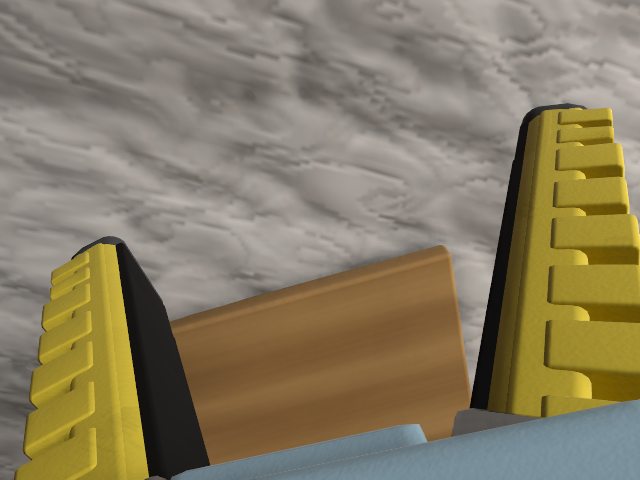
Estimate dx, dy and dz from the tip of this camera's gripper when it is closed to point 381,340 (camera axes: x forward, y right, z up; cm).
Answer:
(16.1, 3.6, -6.5)

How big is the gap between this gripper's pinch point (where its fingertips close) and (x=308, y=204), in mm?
142

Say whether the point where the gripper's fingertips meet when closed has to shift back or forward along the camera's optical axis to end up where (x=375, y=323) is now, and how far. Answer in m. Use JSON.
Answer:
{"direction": "forward", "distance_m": 0.155}

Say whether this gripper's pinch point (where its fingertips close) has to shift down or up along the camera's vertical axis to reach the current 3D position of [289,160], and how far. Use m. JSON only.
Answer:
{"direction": "up", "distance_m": 0.036}

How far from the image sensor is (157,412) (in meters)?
0.084

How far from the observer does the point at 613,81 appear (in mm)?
260

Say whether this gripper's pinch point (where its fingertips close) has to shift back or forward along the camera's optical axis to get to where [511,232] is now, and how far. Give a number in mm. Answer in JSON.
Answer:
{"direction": "back", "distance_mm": 49}

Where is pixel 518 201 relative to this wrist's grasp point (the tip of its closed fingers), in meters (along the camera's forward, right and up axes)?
(-0.043, 0.037, 0.002)

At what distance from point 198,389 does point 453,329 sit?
6.14 inches

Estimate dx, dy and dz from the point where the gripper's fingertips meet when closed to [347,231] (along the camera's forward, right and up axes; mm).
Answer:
(148, 15, -1)

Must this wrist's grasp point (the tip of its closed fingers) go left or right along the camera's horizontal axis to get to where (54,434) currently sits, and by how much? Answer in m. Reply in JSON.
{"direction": "left", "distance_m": 0.044}

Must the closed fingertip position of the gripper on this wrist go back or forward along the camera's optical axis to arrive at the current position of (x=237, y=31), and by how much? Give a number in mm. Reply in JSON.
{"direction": "forward", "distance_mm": 86}

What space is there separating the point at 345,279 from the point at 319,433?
0.115m

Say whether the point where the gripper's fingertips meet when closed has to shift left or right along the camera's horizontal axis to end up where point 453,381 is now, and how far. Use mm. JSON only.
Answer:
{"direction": "right", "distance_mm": 84}

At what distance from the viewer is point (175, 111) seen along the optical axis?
247 mm

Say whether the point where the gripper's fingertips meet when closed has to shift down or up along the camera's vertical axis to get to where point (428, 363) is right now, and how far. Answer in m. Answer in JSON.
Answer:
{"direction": "down", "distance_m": 0.082}

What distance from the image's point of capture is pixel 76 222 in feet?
0.859

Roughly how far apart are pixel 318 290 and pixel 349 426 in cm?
10.7

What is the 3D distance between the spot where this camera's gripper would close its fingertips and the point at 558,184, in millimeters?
64

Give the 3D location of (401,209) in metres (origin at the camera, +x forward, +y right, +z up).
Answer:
(0.287, 0.046, 0.017)
